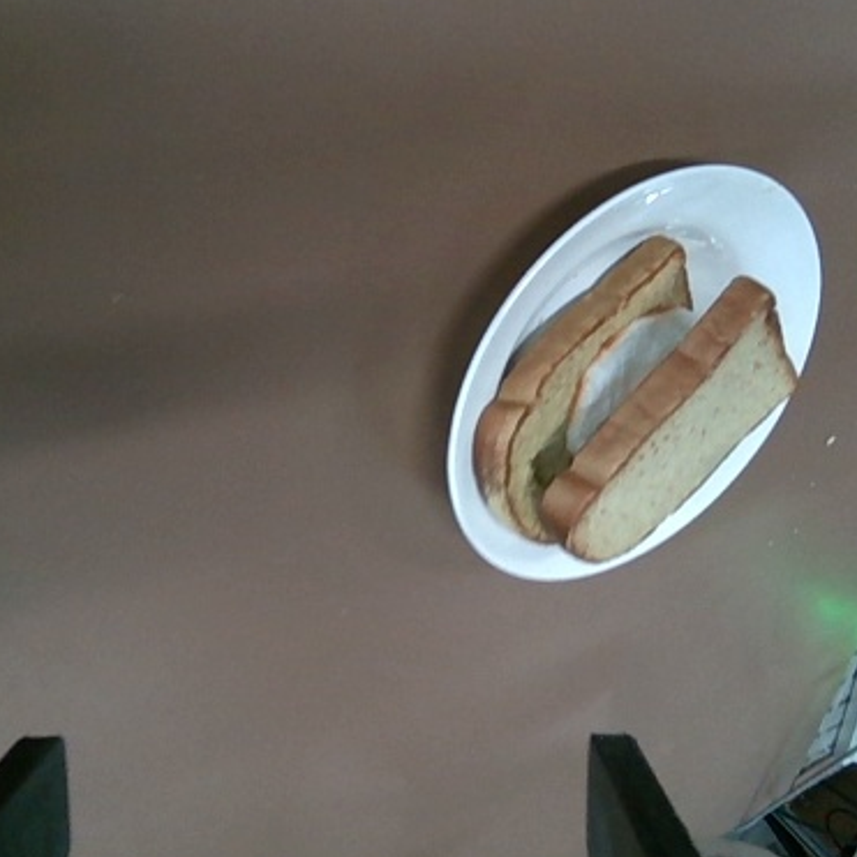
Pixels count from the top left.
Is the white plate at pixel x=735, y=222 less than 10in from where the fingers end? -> No
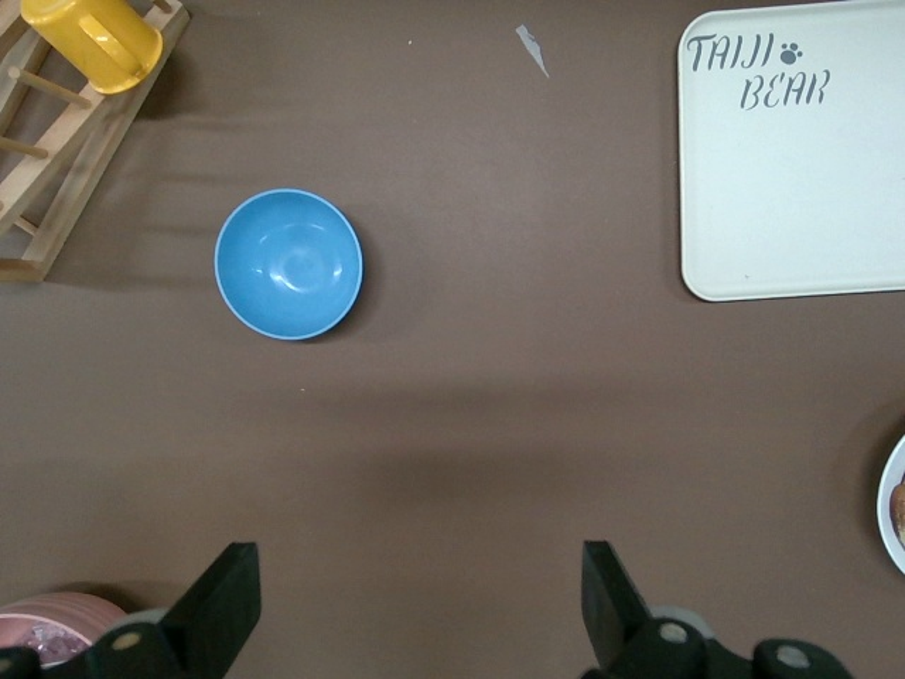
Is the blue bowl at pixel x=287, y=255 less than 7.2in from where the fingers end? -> No
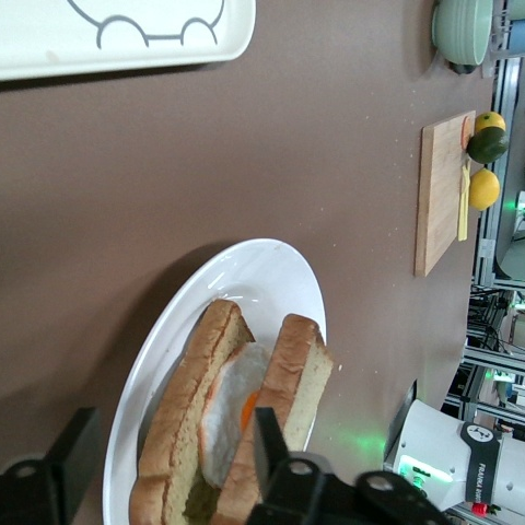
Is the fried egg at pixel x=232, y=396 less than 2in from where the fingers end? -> No
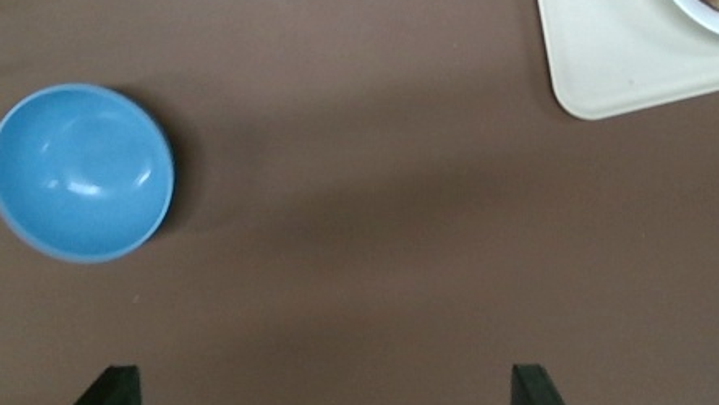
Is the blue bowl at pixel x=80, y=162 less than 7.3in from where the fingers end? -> No
